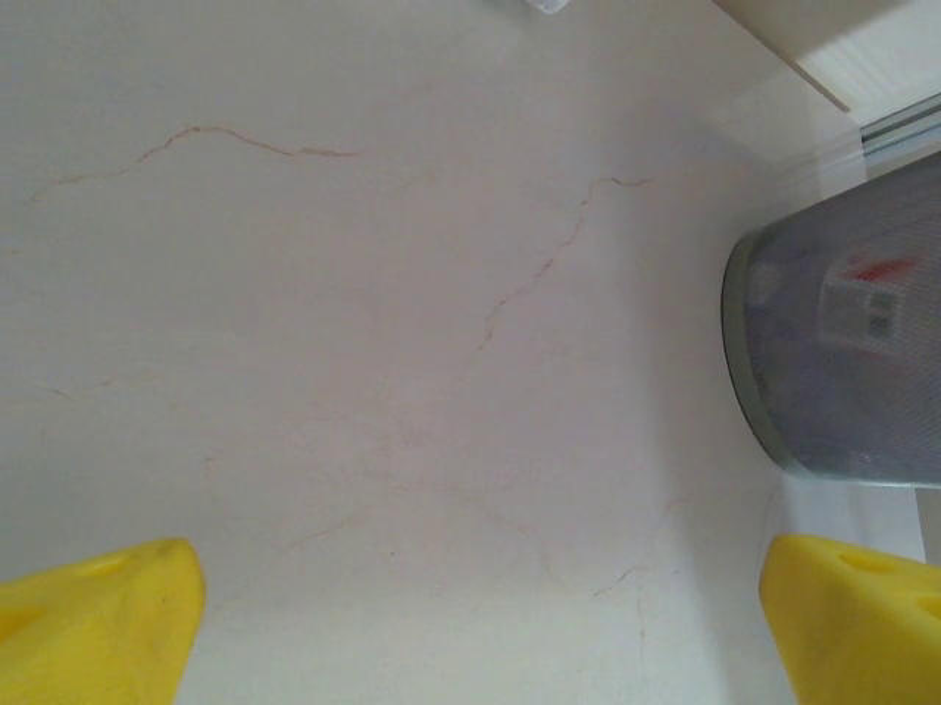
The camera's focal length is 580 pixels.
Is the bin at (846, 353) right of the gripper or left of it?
right

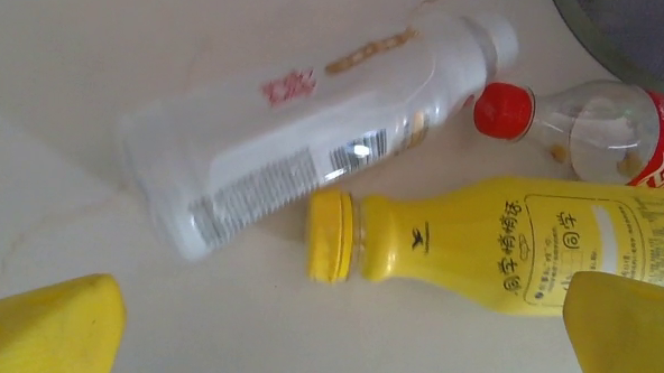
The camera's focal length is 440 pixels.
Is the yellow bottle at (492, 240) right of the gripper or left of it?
right

